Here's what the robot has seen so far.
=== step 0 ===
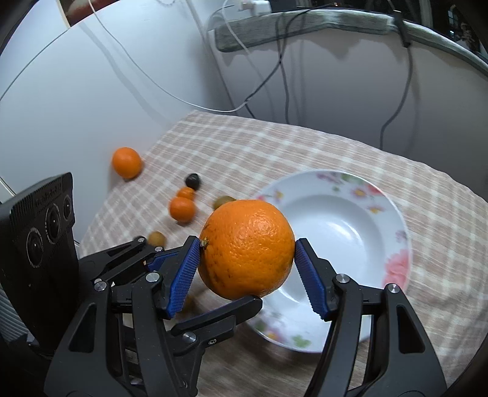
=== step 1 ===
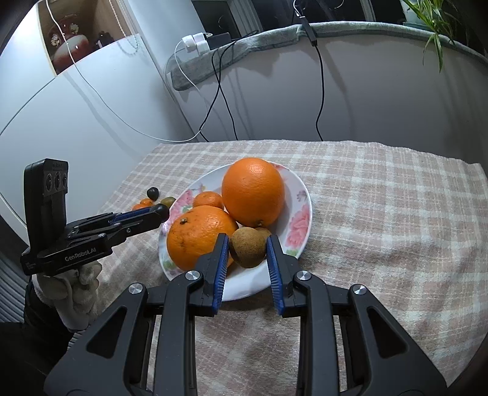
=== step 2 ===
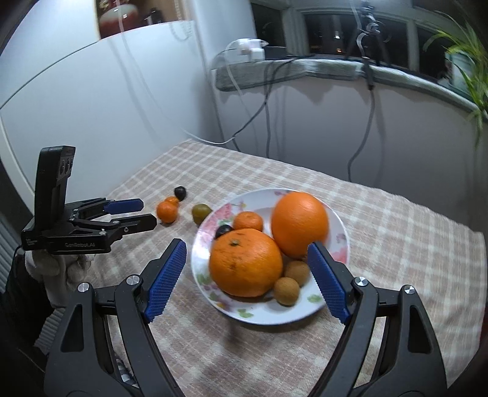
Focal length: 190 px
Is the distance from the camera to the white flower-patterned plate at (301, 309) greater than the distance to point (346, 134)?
no
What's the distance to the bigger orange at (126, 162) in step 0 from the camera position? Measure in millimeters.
335 mm
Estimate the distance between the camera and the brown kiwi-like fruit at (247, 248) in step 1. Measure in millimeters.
119 mm
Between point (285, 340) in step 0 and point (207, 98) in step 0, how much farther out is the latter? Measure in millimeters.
393 mm
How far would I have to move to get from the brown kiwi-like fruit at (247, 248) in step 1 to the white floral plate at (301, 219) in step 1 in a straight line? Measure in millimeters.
72 mm
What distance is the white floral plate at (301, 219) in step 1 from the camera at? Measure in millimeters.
168 mm
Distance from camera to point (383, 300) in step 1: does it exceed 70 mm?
yes
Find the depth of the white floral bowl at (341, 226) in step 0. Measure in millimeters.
179 mm
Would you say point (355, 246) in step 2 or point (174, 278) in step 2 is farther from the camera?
point (355, 246) in step 2
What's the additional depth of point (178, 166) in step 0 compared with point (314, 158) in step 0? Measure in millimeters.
80 mm
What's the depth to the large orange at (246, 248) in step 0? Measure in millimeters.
100 mm
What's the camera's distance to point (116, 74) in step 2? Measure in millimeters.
318 mm
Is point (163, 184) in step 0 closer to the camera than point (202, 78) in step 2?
yes
